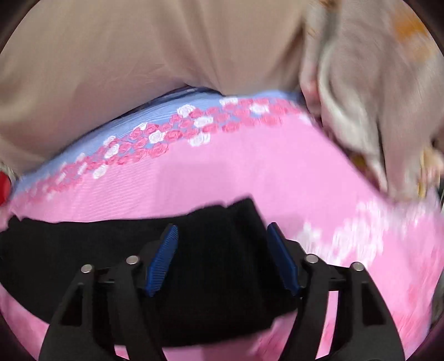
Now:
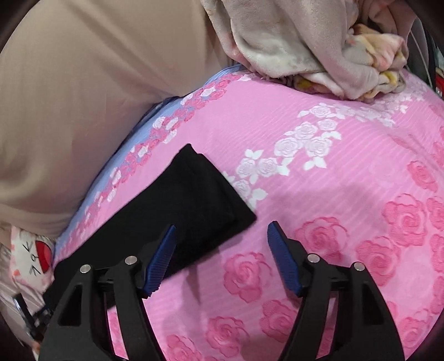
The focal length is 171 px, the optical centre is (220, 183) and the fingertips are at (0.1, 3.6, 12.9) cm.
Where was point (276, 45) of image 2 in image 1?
[358, 112]
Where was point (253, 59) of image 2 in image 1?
[331, 110]
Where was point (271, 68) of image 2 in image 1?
[344, 132]
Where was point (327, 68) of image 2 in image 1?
[388, 163]
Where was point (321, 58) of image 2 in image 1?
[388, 151]
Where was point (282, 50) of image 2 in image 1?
[360, 120]
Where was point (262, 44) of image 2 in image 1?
[348, 104]
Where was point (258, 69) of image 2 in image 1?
[327, 122]
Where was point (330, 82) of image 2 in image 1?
[382, 175]
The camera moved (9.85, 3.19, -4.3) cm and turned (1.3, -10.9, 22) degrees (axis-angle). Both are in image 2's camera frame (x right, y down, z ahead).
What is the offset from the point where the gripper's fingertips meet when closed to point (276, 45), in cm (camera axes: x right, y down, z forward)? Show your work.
In image 1: (358, 112)
Lens distortion: too large to triangulate
Estimated depth ≈ 17.8 cm
Right of the camera ≈ 8.2 cm
Down from the camera ≈ -20.2 cm
From the fingertips = (right, down, depth) - fingertips = (8.2, -20.2, 17.8) - (0.1, 3.6, 12.9) = (8.1, -23.8, 4.9) cm
Between the fingers? no
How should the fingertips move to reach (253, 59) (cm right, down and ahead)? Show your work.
In image 1: (331, 110)
Lens distortion: too large to triangulate
Estimated depth ≈ 21.8 cm
Right of the camera ≈ 5.3 cm
Down from the camera ≈ -20.1 cm
From the fingertips = (right, down, depth) - fingertips = (5.3, -20.1, 21.8) - (0.1, 3.6, 12.9) = (5.2, -23.7, 8.9) cm
Between the fingers? no
